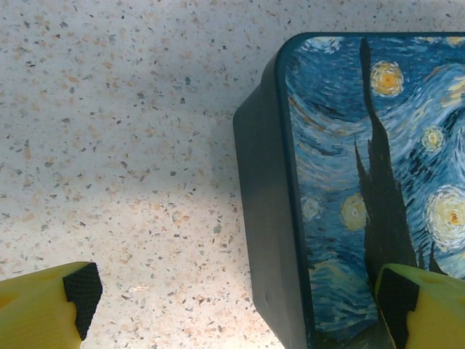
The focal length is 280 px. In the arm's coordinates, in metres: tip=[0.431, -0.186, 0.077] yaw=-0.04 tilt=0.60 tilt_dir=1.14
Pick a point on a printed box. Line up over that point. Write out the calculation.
Printed box: pixel (349, 182)
Spot straight below the gripper: (206, 245)
Error right in the picture ~ 0.035 m
Error up in the picture ~ 0.032 m
Picture right, in the arm's axes = (cos(yaw), sin(yaw)) = (cos(-0.04), sin(-0.04)) = (0.999, -0.040)
Picture up, in the arm's axes = (-sin(yaw), cos(yaw)) = (0.040, 0.999)
Move = error right * picture right + error up * picture up = 0.035 * (0.999, -0.040) + 0.032 * (0.040, 0.999) = (0.036, 0.031) m
Goal = tip + move = (0.431, -0.186) + (0.036, 0.031) = (0.467, -0.155) m
Distance to move = sqrt(0.036**2 + 0.031**2) = 0.048 m
Lined up to begin with (within 0.02 m)? 0.048 >= 0.02, so no
